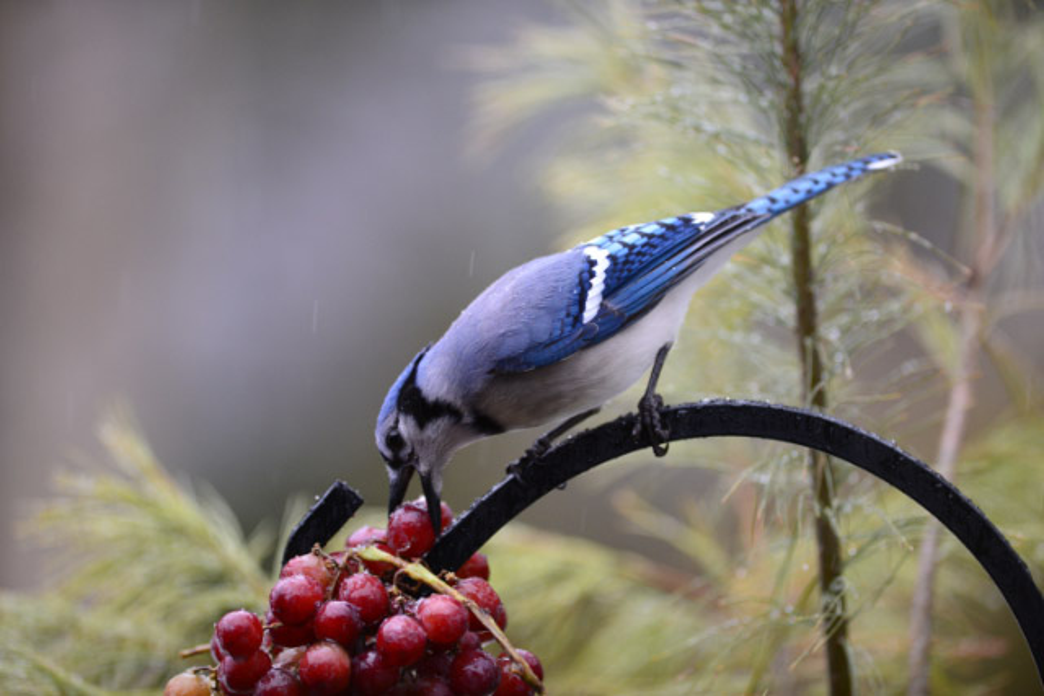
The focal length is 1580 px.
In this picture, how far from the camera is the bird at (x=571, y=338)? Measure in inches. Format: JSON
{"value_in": 26.1}
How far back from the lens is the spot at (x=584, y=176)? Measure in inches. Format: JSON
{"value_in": 35.2}
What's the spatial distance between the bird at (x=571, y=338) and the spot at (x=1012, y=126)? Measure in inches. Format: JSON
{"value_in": 12.5}
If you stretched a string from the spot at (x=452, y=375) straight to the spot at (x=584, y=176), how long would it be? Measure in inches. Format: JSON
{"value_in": 10.6}
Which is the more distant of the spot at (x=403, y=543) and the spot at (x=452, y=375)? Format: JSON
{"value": "spot at (x=452, y=375)"}
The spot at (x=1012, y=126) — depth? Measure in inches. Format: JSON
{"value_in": 33.0}
